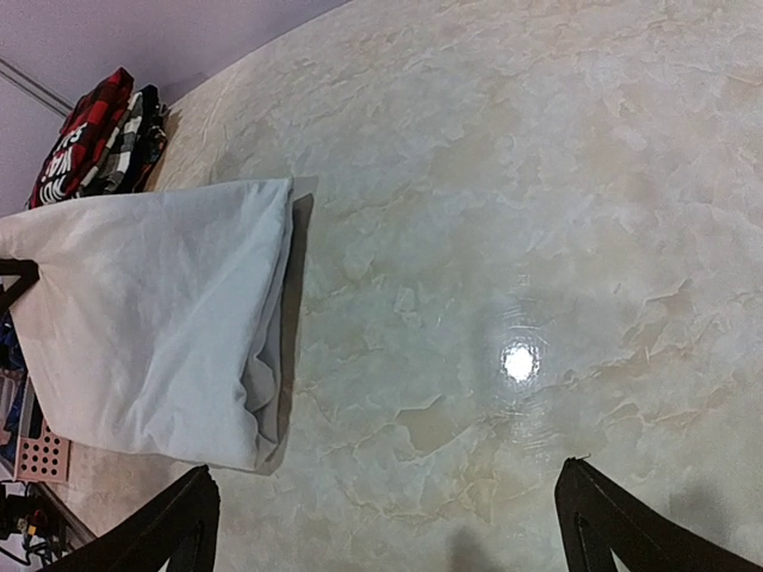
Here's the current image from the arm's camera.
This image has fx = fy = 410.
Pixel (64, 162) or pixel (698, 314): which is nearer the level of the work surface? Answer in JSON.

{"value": "pixel (698, 314)"}

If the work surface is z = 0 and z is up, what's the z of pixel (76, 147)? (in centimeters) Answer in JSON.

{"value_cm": 13.7}

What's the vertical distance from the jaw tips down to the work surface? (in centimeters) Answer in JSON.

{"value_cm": 11.8}

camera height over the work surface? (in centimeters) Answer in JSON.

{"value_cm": 21.2}

